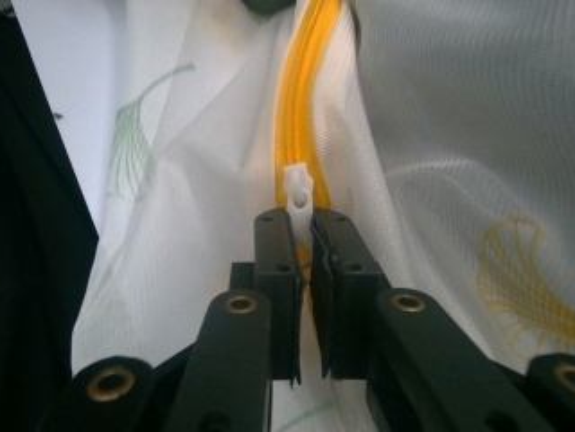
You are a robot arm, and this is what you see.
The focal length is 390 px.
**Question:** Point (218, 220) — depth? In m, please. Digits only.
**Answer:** 0.146

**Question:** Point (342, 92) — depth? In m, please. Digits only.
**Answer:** 0.122

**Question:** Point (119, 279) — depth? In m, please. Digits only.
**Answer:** 0.145

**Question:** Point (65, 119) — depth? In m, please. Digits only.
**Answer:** 0.159

